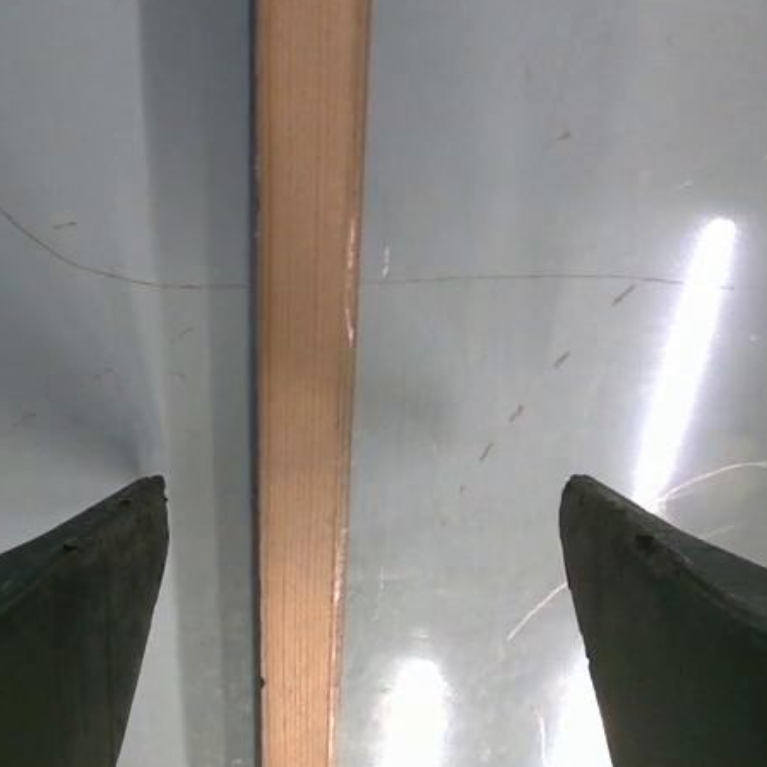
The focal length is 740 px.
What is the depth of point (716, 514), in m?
0.193
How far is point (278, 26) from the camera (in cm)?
12.6
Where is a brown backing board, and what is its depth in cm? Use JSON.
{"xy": [312, 38], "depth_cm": 12.8}
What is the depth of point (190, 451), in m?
0.153
